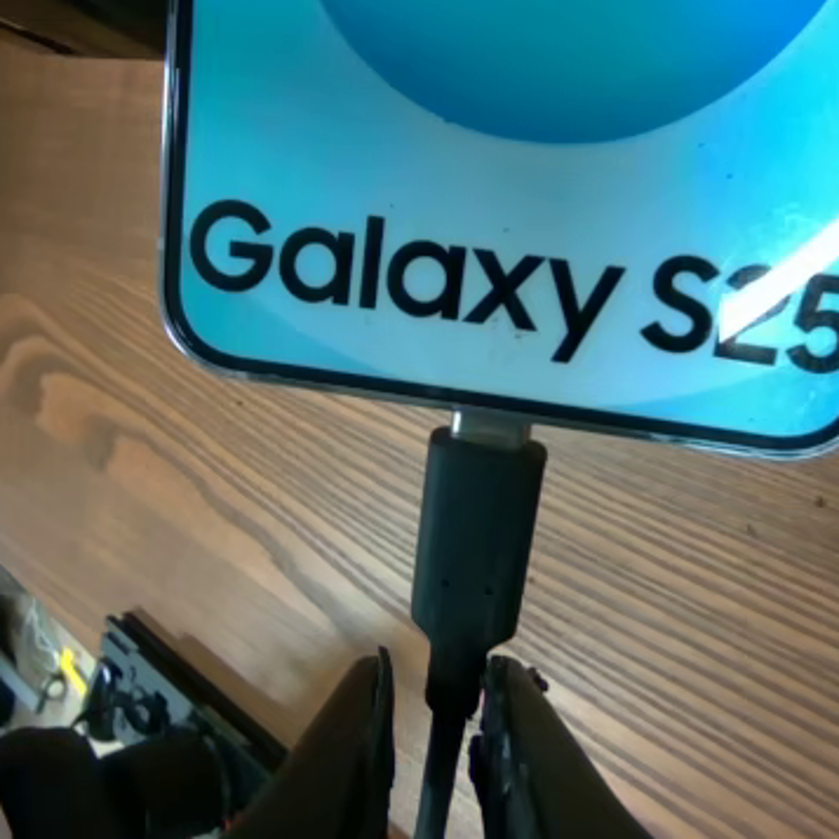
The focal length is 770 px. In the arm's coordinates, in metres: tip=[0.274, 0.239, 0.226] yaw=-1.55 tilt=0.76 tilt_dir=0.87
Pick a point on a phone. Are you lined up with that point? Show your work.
Phone: pixel (548, 205)
Where the gripper would land, going straight down: (805, 530)
Gap right in the image ≈ 0.024 m, ignoring height (the point only appears left of the landing spot because of the viewpoint)
Gap up in the image ≈ 0.053 m
Image right, in the arm's axes = (cos(yaw), sin(yaw)) = (cos(-1.55), sin(-1.55)) = (0.021, -1.000)
Image up, in the arm's axes = (-sin(yaw), cos(yaw)) = (1.000, 0.021)
Move = gap right * image right + gap up * image up = 0.024 * (0.021, -1.000) + 0.053 * (1.000, 0.021) = (0.054, -0.023) m
New position = tip + move = (0.274, 0.239) + (0.054, -0.023) = (0.328, 0.216) m
Length of the move = sqrt(0.054^2 + (-0.023)^2) = 0.059 m
Lined up (within 0.02 m)? 0.059 >= 0.02, so no
